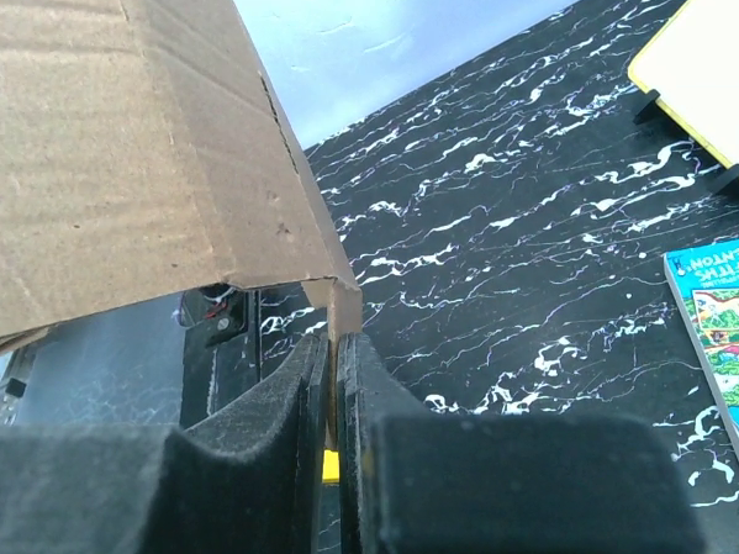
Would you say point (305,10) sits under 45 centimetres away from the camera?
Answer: no
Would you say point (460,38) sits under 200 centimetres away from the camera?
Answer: yes
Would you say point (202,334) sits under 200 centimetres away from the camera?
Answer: yes
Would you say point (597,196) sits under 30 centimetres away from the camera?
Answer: no
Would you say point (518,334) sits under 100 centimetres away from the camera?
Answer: yes
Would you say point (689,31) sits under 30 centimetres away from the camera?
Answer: no
